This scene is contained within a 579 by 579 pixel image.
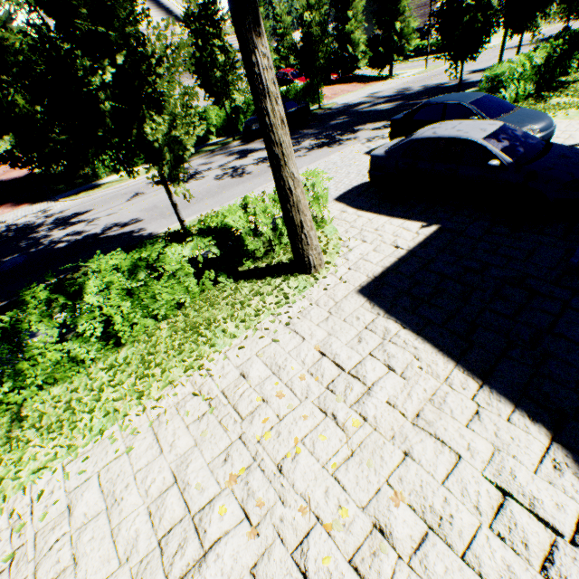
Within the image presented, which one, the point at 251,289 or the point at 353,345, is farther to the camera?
the point at 251,289

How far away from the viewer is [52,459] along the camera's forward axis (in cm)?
396

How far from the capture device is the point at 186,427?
13.1 ft

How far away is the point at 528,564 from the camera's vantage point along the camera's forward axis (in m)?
2.42

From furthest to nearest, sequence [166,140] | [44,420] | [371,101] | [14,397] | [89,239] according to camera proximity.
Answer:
[371,101] → [89,239] → [166,140] → [14,397] → [44,420]

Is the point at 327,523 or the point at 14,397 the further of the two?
the point at 14,397

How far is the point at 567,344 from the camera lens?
3867 millimetres

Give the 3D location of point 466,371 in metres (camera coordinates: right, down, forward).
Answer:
(2.35, 1.09, 3.84)

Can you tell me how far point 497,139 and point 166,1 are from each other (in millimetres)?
32362

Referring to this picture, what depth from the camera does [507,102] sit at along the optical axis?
9.20 metres

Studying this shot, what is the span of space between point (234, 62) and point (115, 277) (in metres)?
16.6

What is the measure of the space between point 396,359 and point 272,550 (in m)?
2.67

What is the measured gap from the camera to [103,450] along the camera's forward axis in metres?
3.95

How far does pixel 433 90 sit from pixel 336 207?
748 inches

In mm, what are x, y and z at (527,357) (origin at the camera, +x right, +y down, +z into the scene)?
(3151, 903, 3826)

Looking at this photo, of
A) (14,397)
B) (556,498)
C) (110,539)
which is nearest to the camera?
(556,498)

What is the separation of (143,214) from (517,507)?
12737 millimetres

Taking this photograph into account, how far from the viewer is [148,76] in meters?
6.11

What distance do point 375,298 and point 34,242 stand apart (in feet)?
43.1

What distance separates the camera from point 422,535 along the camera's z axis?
8.81 feet

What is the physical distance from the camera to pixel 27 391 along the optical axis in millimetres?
4801

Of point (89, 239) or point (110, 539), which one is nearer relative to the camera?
point (110, 539)

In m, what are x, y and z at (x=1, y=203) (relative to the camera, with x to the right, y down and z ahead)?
(-17.20, -5.16, 17.28)
